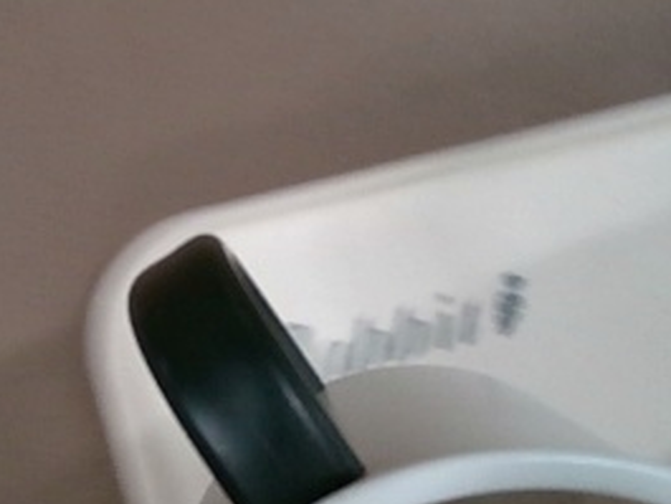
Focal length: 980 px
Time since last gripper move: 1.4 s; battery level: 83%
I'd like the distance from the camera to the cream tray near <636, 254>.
Approximately 0.277 m.
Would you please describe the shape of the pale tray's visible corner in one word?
Rounded
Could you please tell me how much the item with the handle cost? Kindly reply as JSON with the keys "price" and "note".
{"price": null, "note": "The price can't be told from the photo."}
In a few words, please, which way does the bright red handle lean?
The handle is black, leaning left.
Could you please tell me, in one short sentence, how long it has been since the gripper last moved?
It has been 1.4 s since the gripper last moved.
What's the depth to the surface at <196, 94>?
Approximately 0.258 m.
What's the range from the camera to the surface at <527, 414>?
Approximately 0.251 m.
